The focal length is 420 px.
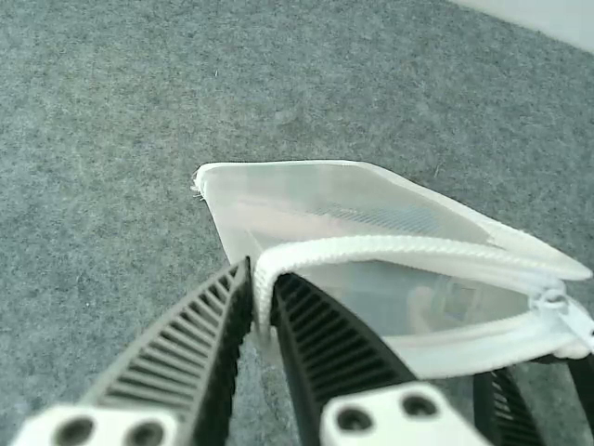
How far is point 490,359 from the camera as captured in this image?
0.138 meters

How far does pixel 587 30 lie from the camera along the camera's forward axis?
37.3 centimetres

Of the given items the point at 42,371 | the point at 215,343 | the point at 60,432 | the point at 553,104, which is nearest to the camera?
the point at 60,432

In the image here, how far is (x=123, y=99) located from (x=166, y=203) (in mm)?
87

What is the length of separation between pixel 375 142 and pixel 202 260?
0.517ft

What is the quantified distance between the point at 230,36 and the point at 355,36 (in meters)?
0.104

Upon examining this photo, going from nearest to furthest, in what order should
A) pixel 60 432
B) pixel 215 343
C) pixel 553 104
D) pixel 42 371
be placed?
pixel 60 432
pixel 215 343
pixel 42 371
pixel 553 104

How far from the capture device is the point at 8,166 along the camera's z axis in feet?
0.950

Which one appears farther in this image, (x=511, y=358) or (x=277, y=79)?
(x=277, y=79)

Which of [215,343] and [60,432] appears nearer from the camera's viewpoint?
[60,432]

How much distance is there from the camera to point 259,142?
312 millimetres

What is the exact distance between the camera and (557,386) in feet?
0.936

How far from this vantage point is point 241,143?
0.310 meters

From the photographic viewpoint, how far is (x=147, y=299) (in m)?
0.273

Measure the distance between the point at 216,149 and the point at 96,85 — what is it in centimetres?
10.0

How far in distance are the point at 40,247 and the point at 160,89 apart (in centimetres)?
13.9

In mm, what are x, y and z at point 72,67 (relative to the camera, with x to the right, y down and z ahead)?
(-166, -119, 312)

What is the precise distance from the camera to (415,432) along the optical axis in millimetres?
69

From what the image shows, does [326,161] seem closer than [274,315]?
No

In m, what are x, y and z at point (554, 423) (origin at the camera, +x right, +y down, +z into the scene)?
(0.172, 0.130, 0.279)

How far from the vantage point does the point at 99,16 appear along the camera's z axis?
0.327 meters

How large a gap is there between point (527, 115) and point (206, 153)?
264 mm

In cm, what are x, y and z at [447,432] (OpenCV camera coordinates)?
(2.5, 3.4, 7.0)
